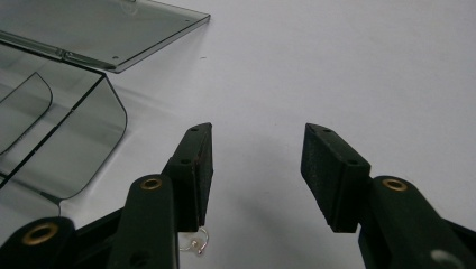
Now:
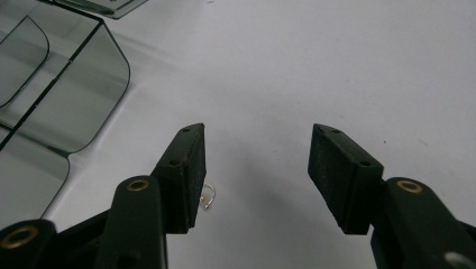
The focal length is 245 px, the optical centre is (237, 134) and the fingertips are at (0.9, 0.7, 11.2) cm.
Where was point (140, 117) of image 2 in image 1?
[135, 162]
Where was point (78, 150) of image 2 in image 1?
[70, 196]
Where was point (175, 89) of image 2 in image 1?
[170, 134]
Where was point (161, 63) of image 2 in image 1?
[156, 111]
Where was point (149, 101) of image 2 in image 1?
[145, 146]
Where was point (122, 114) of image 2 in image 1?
[117, 160]
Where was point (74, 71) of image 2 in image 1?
[74, 119]
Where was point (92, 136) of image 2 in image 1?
[86, 182]
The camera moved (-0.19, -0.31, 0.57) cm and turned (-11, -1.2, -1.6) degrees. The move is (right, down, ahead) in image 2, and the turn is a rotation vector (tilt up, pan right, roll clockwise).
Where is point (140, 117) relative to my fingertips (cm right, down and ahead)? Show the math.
Same point in image 1: (135, 162)
Lens distortion: small
With the camera's turn undone = (135, 162) rotated by (11, 1.2, 1.6) degrees = (141, 112)
Disparity in y = 112 - 117 = -5 px, too small to triangulate
Depth ~ 14.3 cm
Right of the camera = (x - centre x) * depth / focal length = (140 - 237) * 14.3 / 245 = -5.7 cm
Down from the camera = (y - centre y) * depth / focal length = (117 - 134) * 14.3 / 245 = -1.0 cm
From the fingertips = (right, down, depth) - fingertips = (-5.7, -1.0, 14.3) - (0.9, 0.7, 11.2) = (-6.6, -1.7, 3.1) cm
If I closed now, would that point be between the fingertips? no
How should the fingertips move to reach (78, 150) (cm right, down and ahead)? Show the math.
Same point in image 1: (70, 196)
Lens distortion: small
With the camera's turn undone = (70, 196) rotated by (11, 1.2, 1.6) degrees = (81, 143)
Disparity in y = 143 - 150 = -7 px, too small to triangulate
Depth ~ 13.5 cm
Right of the camera = (x - centre x) * depth / focal length = (78 - 237) * 13.5 / 245 = -8.8 cm
Down from the camera = (y - centre y) * depth / focal length = (150 - 134) * 13.5 / 245 = 0.9 cm
From the fingertips = (right, down, depth) - fingertips = (-8.8, 0.9, 13.5) - (0.9, 0.7, 11.2) = (-9.7, 0.2, 2.3) cm
If I closed now, would that point be between the fingertips? no
